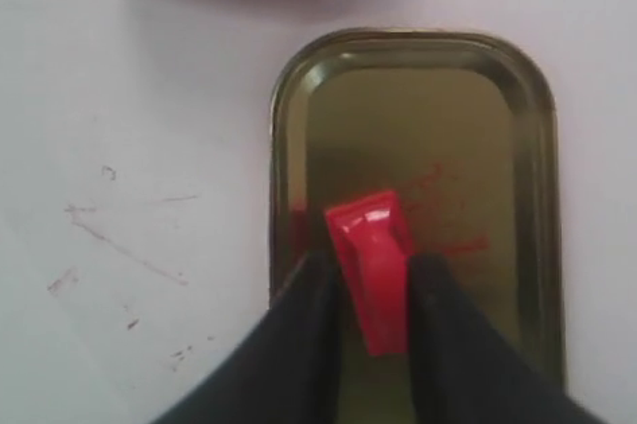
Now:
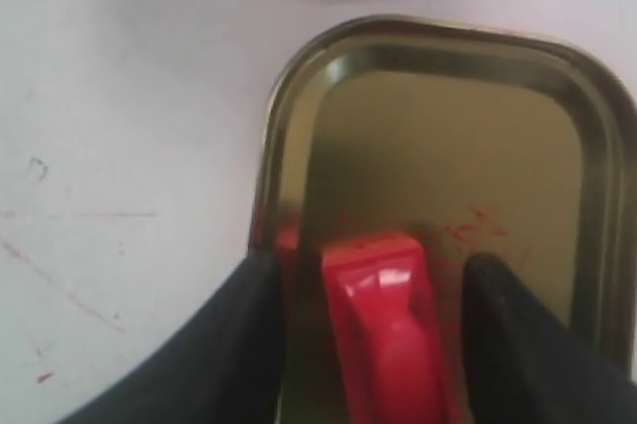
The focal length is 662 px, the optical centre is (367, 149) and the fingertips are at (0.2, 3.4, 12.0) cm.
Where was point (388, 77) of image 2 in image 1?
[356, 75]
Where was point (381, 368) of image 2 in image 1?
[371, 273]
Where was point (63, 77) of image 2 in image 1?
[116, 104]
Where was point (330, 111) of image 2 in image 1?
[317, 106]
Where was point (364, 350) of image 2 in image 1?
[359, 264]
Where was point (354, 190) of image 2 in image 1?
[341, 162]
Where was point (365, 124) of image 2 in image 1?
[343, 112]
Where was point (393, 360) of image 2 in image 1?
[379, 266]
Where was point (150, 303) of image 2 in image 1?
[203, 262]
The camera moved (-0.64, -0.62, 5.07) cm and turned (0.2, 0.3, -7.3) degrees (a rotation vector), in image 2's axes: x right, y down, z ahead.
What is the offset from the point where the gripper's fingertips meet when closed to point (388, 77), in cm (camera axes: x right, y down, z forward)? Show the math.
Match in image 1: (356, 75)
Lens distortion: small
Corrected for the turn = (356, 75) rotated by (-0.2, -0.3, 7.3) degrees = (362, 76)
Shift in x = 362 - 388 = -26 px
Pixels from centre = 362 - 367 = -5 px
Depth = (focal length * move right - pixels from centre * move ahead) / shift = (662 * (-0.64) - (-5) * 5.07) / (-26) = (-423.68 - (-25.35)) / (-26) = -398.33 / (-26) = 15.3 cm
Right of the camera = (x - centre x) * depth / focal length = (388 - 367) * 15.3 / 662 = 0.5 cm
Down from the camera = (y - centre y) * depth / focal length = (77 - 149) * 15.3 / 662 = -1.7 cm
Offset = (right, down, depth) - fingertips = (0.5, -1.7, 15.3) - (0.2, 3.4, 12.0) = (0.3, -5.1, 3.3) cm
Between the fingers? no
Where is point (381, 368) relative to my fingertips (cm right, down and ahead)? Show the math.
Match in image 1: (371, 273)
Lens distortion: small
Corrected for the turn = (371, 273) rotated by (-0.2, -0.3, 7.3) degrees = (352, 275)
Shift in y = 275 - 368 = -93 px
Pixels from centre = 275 - 149 = 126 px
Depth = (focal length * move down - pixels from centre * move ahead) / shift = (662 * (-0.62) - 126 * 5.07) / (-93) = (-410.44 - 638.82) / (-93) = -1049.26 / (-93) = 11.3 cm
Right of the camera = (x - centre x) * depth / focal length = (381 - 367) * 11.3 / 662 = 0.2 cm
Down from the camera = (y - centre y) * depth / focal length = (368 - 149) * 11.3 / 662 = 3.7 cm
Offset = (right, down, depth) - fingertips = (0.2, 3.7, 11.3) - (0.2, 3.4, 12.0) = (0.0, 0.3, -0.7) cm
Between the fingers? yes
